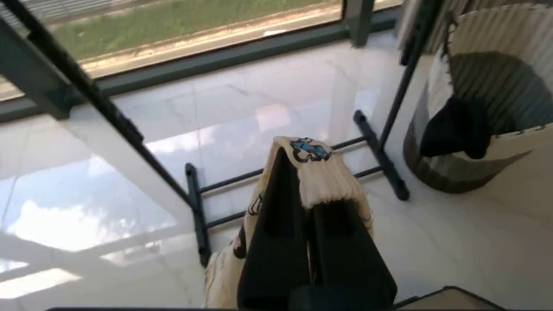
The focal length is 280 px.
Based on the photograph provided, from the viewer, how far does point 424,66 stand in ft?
3.52
